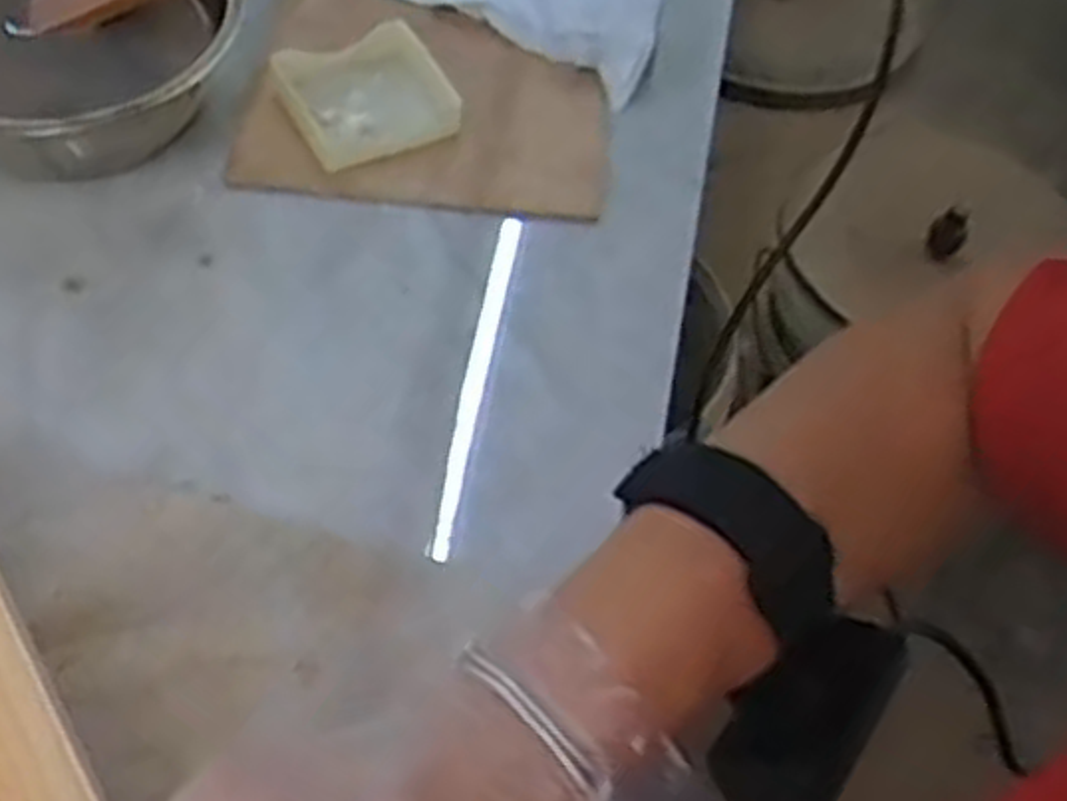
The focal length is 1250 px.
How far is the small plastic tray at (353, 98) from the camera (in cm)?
62.0
